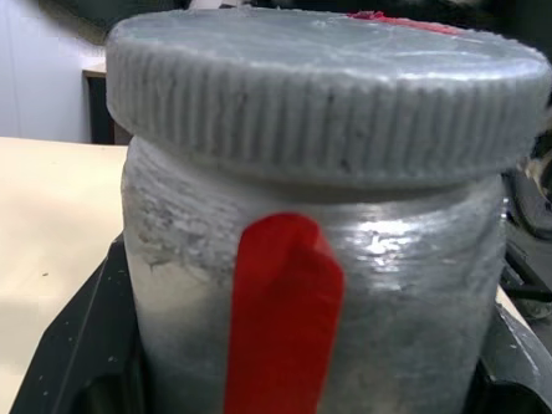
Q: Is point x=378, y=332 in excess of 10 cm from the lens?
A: no
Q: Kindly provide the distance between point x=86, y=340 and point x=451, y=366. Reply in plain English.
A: It comes to 4.5 cm.
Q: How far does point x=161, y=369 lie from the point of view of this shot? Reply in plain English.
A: Its depth is about 6.0 cm.
